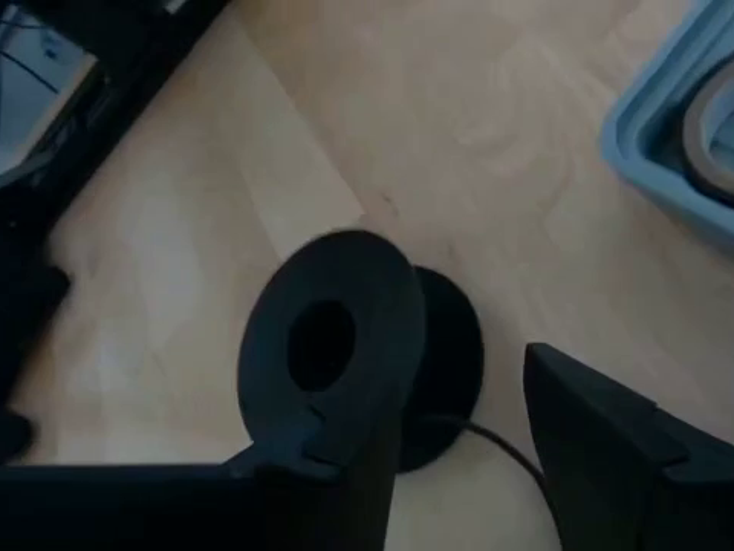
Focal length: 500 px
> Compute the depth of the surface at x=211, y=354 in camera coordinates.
22.1 centimeters
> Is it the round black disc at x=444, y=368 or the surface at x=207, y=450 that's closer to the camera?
the round black disc at x=444, y=368
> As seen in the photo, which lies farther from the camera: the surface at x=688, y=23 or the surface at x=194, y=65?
the surface at x=194, y=65
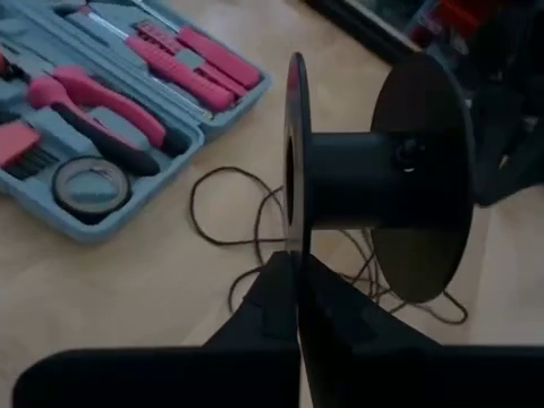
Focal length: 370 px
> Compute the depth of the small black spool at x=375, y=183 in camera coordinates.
10.5 centimeters
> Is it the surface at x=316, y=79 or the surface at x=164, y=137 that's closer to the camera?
the surface at x=164, y=137
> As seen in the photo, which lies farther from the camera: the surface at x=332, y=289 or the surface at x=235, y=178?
the surface at x=235, y=178
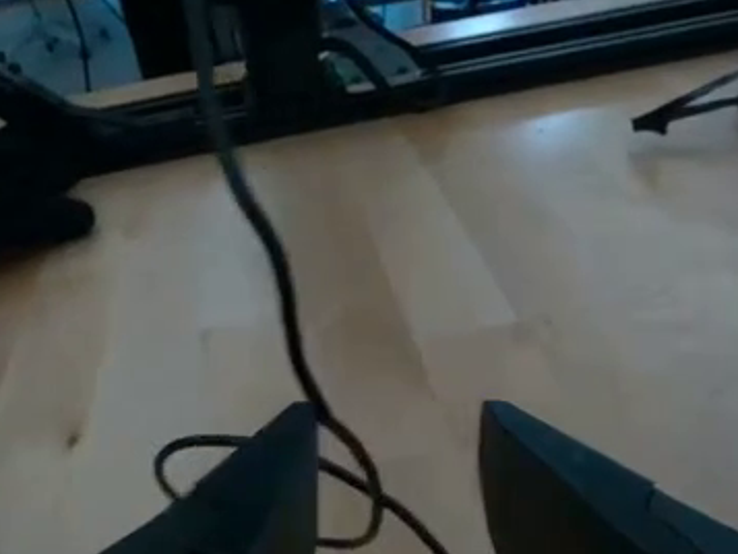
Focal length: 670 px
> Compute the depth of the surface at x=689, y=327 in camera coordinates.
25.4 centimeters
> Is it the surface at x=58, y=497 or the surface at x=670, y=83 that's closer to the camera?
the surface at x=58, y=497
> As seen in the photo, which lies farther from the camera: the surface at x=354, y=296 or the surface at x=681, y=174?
the surface at x=681, y=174
